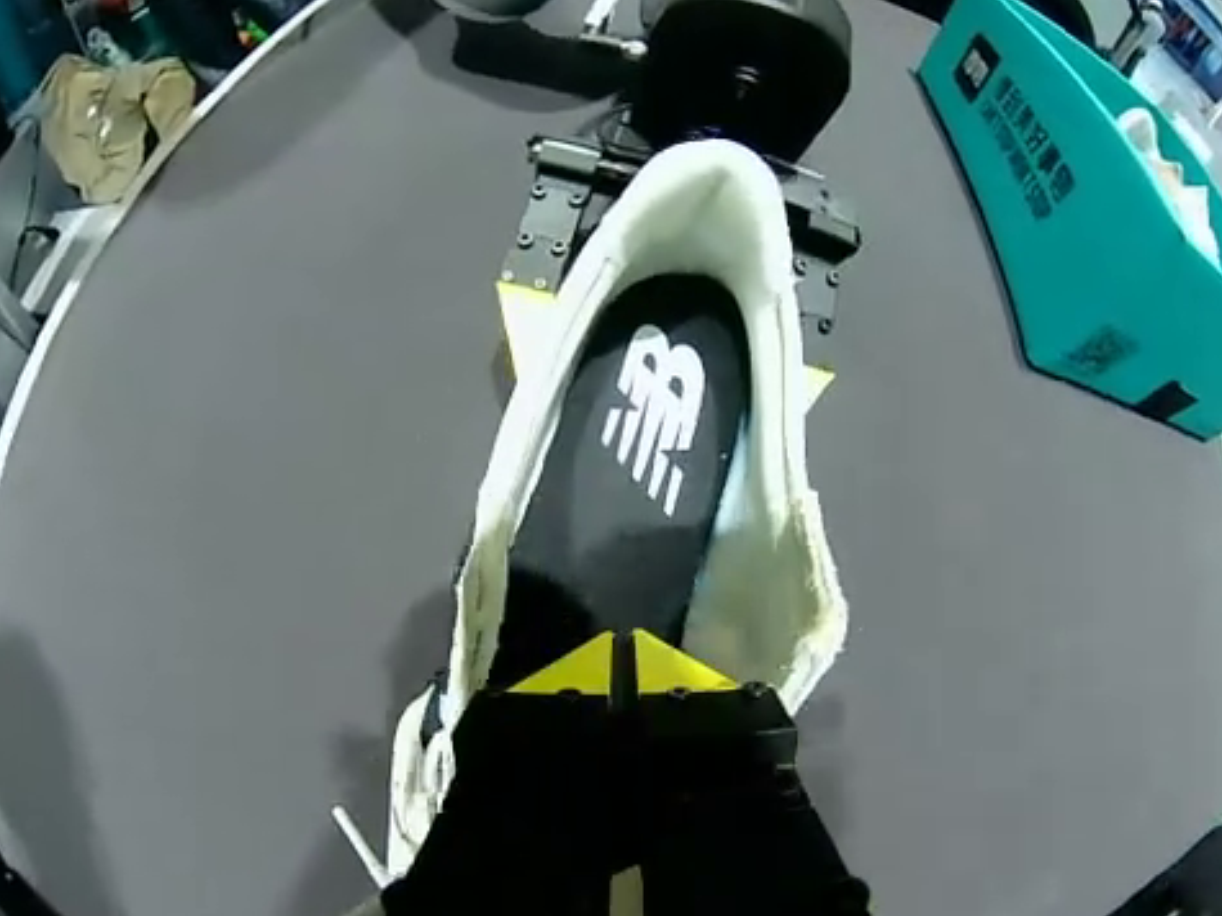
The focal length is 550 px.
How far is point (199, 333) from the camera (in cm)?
21.7
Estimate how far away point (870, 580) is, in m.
0.20
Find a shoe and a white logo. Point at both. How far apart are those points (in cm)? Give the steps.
Shoe: pixel (644, 503), depth ≈ 16.9 cm
White logo: pixel (659, 379), depth ≈ 17.7 cm
Difference across the image ≈ 4.0 cm
Depth difference = 17.7 − 16.9 = 0.8 cm
Straight-line distance = √(difference across the image² + depth difference²) = √(4.0² + 0.8²) = 4.1 cm
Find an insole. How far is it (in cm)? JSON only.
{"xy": [608, 546], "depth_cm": 16.5}
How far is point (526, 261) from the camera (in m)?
0.18
